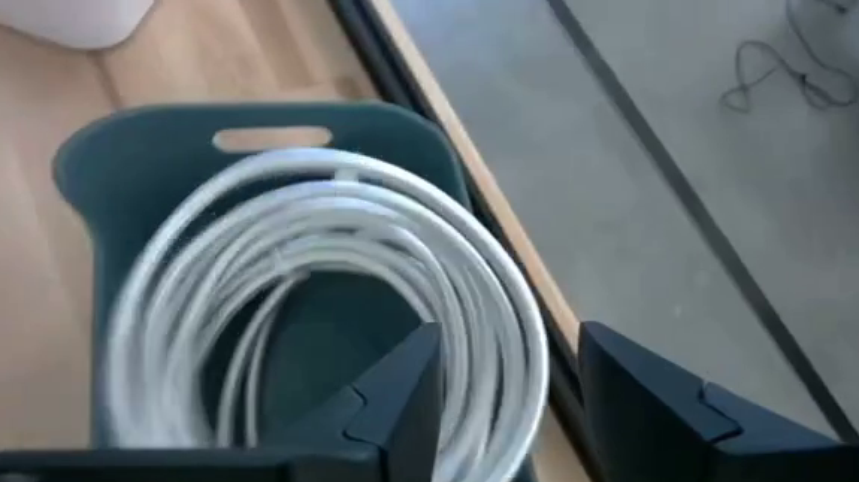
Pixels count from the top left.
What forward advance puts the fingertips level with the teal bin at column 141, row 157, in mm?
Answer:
92mm
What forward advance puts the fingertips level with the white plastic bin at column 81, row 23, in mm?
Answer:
178mm
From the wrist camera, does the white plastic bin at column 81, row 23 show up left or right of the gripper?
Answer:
left
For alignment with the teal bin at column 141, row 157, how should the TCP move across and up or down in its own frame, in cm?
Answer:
left 13.9cm / up 3.0cm
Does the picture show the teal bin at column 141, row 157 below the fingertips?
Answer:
no
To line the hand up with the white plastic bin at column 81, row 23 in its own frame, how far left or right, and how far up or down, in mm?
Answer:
left 213mm / up 86mm
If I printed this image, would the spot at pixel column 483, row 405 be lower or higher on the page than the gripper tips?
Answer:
lower
